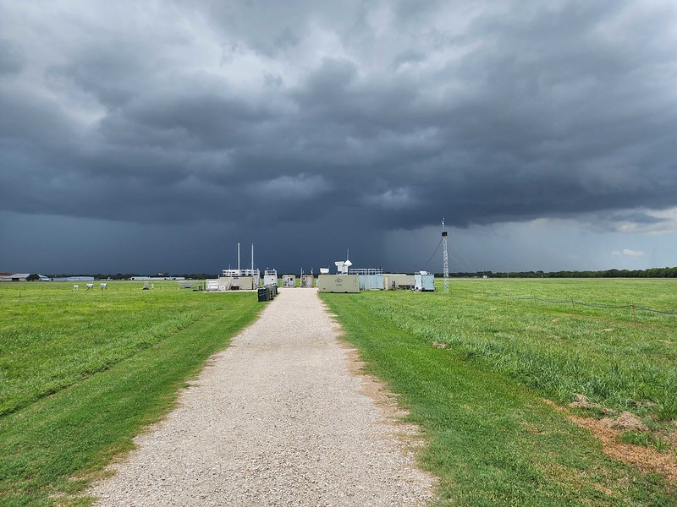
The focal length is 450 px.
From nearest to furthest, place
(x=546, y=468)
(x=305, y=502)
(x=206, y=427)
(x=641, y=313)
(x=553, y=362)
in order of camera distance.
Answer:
(x=305, y=502) < (x=546, y=468) < (x=206, y=427) < (x=553, y=362) < (x=641, y=313)

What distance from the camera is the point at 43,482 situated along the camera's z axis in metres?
5.42

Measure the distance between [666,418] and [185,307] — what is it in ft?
108

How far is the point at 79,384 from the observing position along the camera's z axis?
36.6 ft

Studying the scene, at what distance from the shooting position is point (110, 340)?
19.4 m

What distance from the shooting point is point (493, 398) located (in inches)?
360

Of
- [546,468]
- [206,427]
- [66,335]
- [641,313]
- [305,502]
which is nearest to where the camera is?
[305,502]

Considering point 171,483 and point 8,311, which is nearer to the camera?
point 171,483

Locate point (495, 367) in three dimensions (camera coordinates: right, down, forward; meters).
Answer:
(4.32, 3.13, 12.27)

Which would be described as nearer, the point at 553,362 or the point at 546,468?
the point at 546,468

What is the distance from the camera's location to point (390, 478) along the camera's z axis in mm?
5320

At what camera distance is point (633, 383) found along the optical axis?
33.4 ft

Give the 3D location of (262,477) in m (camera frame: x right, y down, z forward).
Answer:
(-0.91, 2.69, 5.34)

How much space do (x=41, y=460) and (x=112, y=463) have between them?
3.64 feet

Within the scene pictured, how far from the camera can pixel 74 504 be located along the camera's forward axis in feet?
15.9

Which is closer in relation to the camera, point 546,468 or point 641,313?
point 546,468

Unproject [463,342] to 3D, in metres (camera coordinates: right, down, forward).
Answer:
(4.50, 3.22, 16.08)

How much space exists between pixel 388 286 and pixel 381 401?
187 feet

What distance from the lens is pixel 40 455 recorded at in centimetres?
629

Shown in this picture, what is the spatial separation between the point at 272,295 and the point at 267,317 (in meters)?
20.9

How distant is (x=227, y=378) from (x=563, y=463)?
778 centimetres

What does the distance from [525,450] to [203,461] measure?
441 centimetres

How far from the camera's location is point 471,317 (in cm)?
2741
